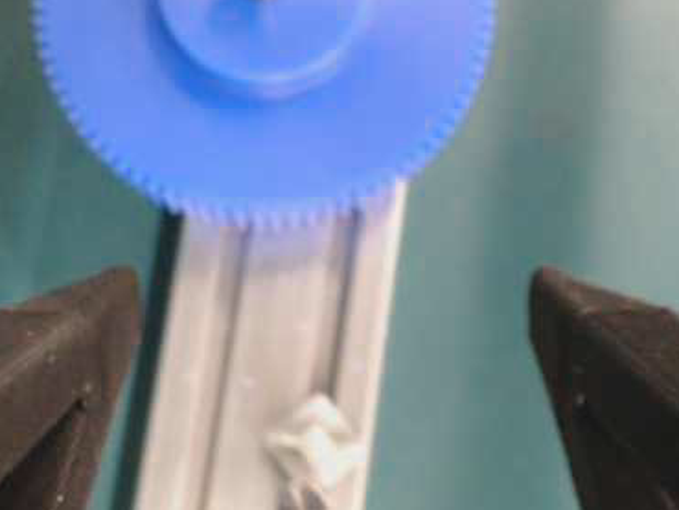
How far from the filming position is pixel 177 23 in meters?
0.285

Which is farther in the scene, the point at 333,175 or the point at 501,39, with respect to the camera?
the point at 501,39

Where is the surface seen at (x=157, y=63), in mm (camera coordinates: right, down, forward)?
(-45, -48, 293)

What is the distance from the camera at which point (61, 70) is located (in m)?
0.296

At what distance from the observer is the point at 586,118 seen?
0.355 metres

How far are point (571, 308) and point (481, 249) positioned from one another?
0.201 meters

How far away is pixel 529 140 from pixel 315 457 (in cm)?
11.8

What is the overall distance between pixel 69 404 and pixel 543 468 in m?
0.219

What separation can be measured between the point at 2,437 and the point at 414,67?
0.198 meters

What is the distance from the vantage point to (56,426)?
13.7cm

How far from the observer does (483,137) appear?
35.3 centimetres

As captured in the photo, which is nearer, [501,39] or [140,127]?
[140,127]

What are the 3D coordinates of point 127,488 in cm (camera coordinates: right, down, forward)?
(-5.8, 6.4, 32.1)

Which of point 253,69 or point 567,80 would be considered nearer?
point 253,69

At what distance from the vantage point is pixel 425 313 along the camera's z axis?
340 mm

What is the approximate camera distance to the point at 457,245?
34.5 centimetres

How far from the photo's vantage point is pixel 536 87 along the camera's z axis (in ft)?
1.171
